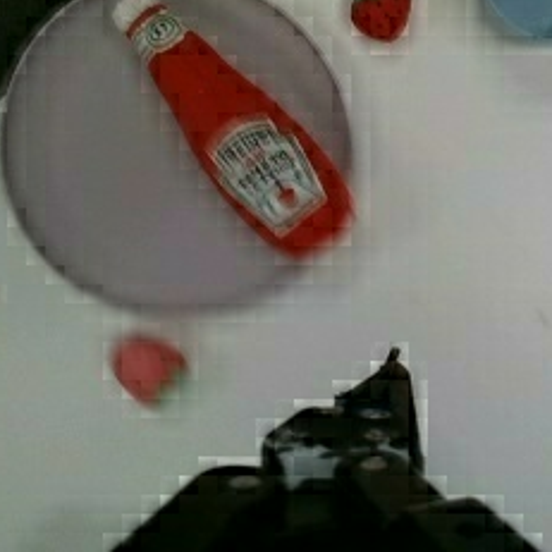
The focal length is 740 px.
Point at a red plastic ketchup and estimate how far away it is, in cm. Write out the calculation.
Position in the image: (235, 144)
Edge pixels: (116, 15), (335, 235)
Size in pixels = sqrt((335 - 116)^2 + (235 - 15)^2) = 310 px
Real size ≈ 21.2 cm
Distance = focal length * real size / size in pixels = 740 * 21.2 / 310 = 50.6 cm
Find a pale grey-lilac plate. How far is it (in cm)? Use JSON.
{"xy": [75, 235], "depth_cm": 52.9}
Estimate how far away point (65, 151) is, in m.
0.520
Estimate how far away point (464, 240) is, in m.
0.545
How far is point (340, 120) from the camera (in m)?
0.537
